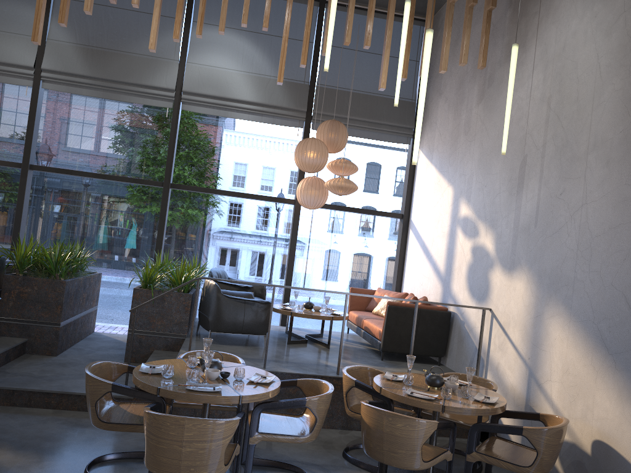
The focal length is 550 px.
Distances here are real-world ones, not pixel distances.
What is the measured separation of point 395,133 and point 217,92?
2946 millimetres

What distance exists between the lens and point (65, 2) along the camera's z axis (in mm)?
5628

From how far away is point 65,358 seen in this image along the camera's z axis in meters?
6.45

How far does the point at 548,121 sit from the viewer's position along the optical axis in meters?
5.24

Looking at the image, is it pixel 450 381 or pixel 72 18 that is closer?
pixel 450 381

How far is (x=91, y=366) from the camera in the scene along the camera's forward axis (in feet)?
13.0

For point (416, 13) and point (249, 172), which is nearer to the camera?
point (416, 13)

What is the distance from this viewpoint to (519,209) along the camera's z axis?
18.3 feet

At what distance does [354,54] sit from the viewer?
8963 mm

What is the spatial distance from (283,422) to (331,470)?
2.20 ft

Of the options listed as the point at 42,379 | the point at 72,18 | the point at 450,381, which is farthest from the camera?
the point at 72,18

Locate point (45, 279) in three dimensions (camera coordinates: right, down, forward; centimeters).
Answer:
(-320, 51, 646)

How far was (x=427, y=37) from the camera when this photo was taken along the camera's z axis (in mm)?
4061

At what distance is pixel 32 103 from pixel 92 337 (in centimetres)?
362

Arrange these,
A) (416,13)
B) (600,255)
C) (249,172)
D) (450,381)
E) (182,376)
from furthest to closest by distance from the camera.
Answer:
(249,172) > (416,13) > (450,381) > (600,255) > (182,376)

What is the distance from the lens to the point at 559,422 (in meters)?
4.16

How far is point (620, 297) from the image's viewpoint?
3.99 meters

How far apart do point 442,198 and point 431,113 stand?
1690 millimetres

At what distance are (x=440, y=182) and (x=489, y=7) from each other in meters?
2.45

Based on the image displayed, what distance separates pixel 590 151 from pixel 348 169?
3721 mm

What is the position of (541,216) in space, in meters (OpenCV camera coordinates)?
(2.13, -0.19, 5.16)

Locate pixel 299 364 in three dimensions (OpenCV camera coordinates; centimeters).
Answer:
(-18, 139, 595)

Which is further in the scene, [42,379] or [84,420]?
[42,379]
